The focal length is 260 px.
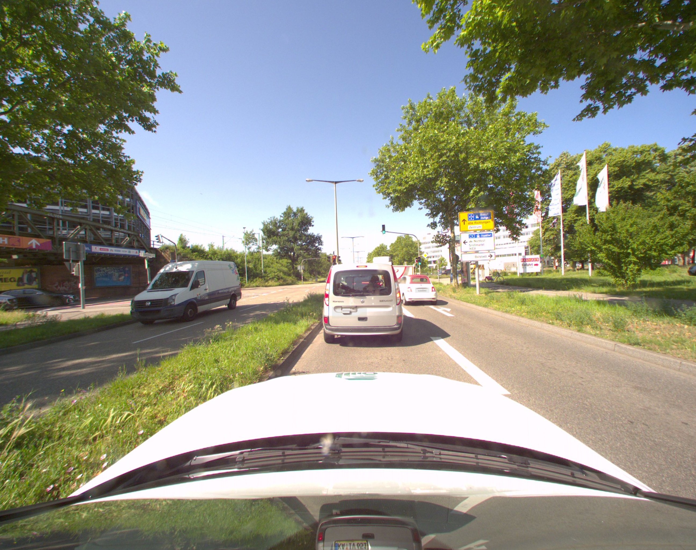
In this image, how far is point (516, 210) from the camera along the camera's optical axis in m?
17.2

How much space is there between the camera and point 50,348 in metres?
7.13

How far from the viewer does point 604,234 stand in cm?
1436

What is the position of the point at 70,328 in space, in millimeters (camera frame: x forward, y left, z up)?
(8919, 9663, -1869)

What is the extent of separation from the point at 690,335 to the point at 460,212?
11.5 metres

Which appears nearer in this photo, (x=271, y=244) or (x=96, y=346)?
(x=96, y=346)

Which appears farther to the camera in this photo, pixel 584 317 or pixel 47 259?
pixel 47 259

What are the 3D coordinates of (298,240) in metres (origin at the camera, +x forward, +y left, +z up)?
(73.85, 15.43, 9.18)

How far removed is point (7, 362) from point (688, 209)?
31.3 metres

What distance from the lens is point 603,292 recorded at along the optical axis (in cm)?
1381

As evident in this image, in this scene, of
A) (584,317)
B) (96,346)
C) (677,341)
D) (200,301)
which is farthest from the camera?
(200,301)

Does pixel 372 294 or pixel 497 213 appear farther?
pixel 497 213

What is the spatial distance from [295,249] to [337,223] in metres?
45.1

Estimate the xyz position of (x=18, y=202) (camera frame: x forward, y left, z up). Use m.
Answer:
(11.23, 14.44, 3.01)

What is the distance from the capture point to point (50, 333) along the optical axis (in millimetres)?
8239

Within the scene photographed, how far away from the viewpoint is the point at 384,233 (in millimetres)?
23915

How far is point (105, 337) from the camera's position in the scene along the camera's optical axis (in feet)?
27.1

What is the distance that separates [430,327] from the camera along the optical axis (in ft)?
23.9

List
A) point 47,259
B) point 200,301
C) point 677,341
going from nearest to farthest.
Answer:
1. point 677,341
2. point 200,301
3. point 47,259

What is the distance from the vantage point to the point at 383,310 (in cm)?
546

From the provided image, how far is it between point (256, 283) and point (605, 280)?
43872mm

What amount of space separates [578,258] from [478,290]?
6.37 meters

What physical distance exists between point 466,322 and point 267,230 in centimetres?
6833
